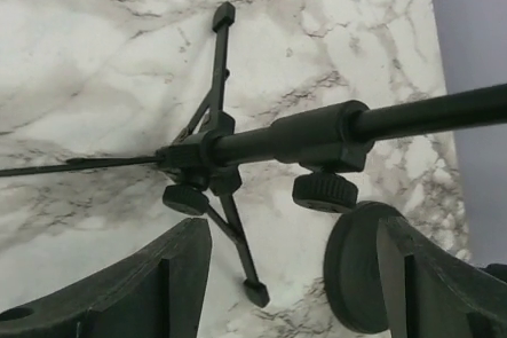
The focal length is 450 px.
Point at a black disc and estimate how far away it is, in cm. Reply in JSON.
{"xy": [354, 268], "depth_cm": 35.3}
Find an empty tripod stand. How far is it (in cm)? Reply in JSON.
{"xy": [321, 135], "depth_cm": 14.6}
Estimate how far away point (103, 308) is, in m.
0.08
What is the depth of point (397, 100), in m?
0.43
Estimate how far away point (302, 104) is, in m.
0.35
